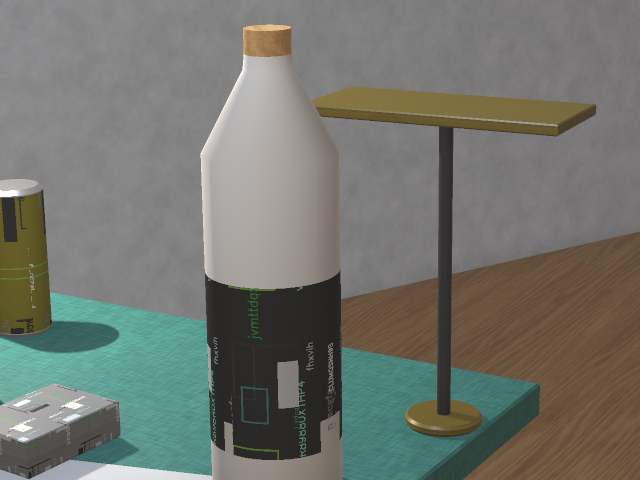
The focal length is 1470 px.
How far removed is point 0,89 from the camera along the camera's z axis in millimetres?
3325

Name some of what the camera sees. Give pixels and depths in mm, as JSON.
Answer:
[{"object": "box", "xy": [53, 428], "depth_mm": 1032}]

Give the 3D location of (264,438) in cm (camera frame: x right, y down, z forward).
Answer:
(-3.5, 12.7, 94.2)

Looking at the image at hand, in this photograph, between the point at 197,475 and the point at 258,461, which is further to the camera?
the point at 197,475

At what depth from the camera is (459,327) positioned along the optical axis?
3.775 meters

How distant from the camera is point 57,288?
3.515 metres

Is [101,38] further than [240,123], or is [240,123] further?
[101,38]

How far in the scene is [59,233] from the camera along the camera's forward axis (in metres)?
3.486

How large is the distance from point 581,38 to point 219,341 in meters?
3.542

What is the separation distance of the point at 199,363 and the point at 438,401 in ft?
0.772

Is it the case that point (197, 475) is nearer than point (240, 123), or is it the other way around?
point (240, 123)

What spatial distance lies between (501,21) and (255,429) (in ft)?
10.888

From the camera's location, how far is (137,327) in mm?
1330

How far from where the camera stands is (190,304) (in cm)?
374.0

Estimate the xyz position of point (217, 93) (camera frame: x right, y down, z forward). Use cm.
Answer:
(-25.4, -36.3, 365.3)

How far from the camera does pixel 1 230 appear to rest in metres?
1.277

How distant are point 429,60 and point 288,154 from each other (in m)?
3.163

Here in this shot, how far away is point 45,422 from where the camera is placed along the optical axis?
104.3cm
